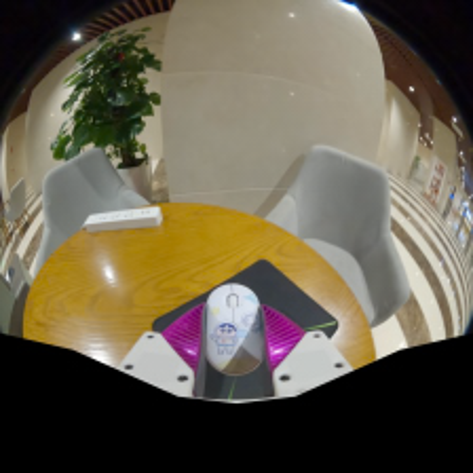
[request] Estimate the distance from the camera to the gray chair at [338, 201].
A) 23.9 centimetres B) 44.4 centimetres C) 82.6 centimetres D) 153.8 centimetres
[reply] C) 82.6 centimetres
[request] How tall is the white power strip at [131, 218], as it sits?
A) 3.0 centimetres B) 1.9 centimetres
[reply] A) 3.0 centimetres
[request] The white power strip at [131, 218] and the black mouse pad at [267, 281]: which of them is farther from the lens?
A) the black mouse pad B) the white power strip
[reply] B) the white power strip
